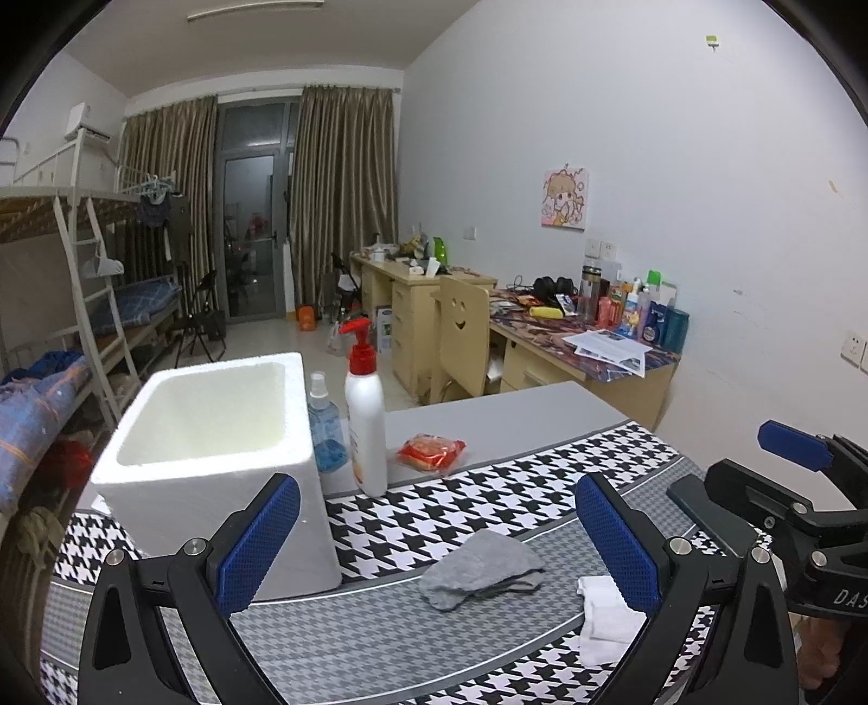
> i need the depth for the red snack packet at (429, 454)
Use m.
0.416 metres, roughly.
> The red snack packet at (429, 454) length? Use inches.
Around 3.0 inches, longest side.
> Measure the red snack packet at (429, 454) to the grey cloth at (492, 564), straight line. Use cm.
It comes to 17.9 centimetres.
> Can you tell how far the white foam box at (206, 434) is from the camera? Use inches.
The camera is 11.7 inches from the white foam box at (206, 434).
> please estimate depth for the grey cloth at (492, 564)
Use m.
About 0.263 metres from the camera.
